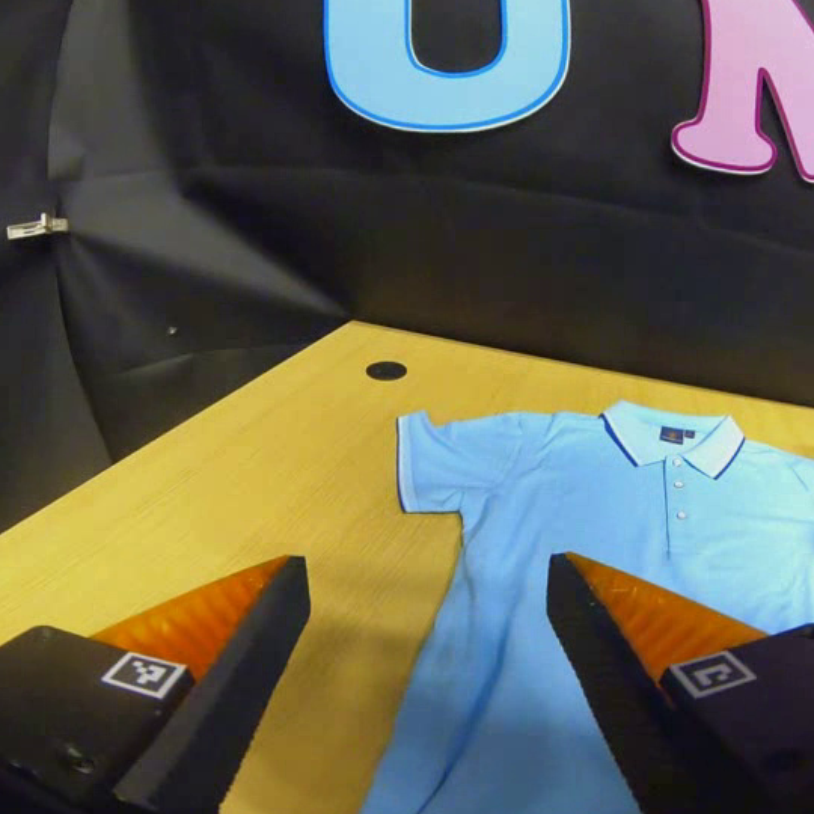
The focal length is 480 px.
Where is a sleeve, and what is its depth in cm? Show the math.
Pixel: (454, 455)
Endpoints: (398, 461), (512, 465)
Size in pixels = √((512 − 398)² + (465 − 461)²) = 114 px
Physical size ≈ 11.2 cm
Depth = focal length × physical size ÷ size in pixels = 480 × 11.2 ÷ 114 = 47.2 cm
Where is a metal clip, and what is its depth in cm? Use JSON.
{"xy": [45, 222], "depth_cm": 52.3}
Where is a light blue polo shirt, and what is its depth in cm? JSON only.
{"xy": [642, 490], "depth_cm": 40.5}
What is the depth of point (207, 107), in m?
0.561
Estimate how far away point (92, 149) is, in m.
0.547
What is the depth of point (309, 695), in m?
0.205
